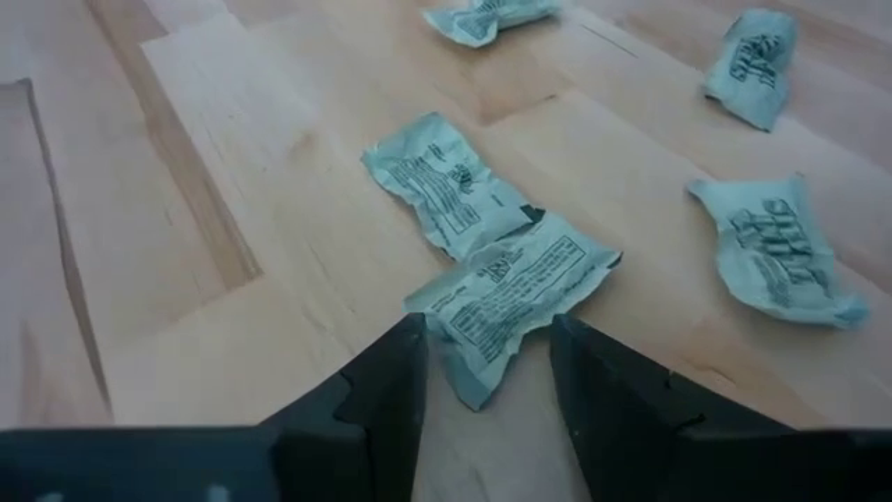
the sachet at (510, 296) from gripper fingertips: 0.010 m
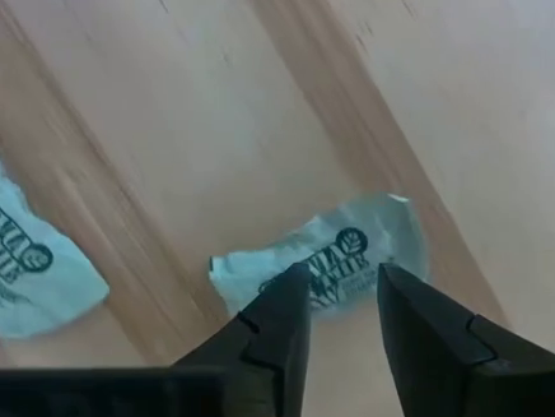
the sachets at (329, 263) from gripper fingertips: 0.009 m
